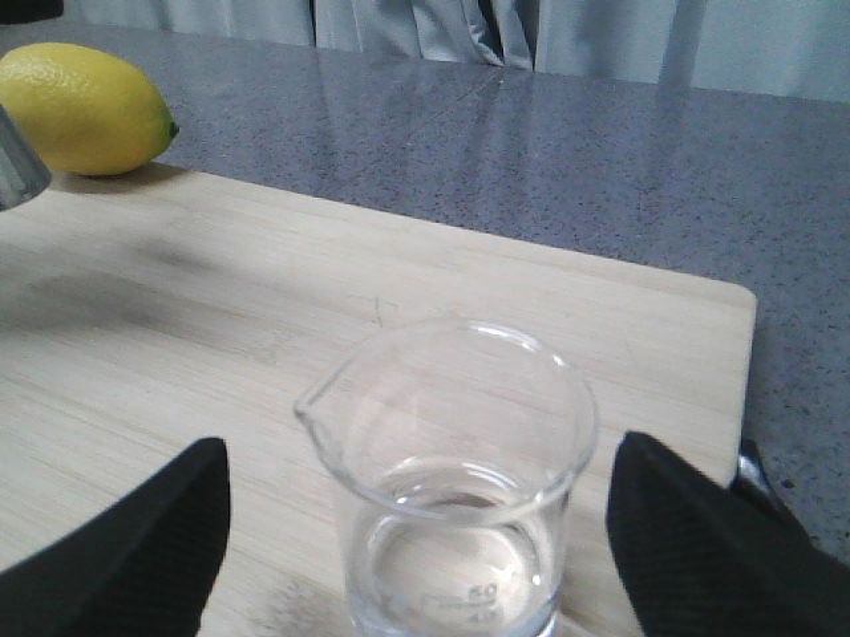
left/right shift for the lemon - left 0.16 metres
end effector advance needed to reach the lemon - 0.22 metres
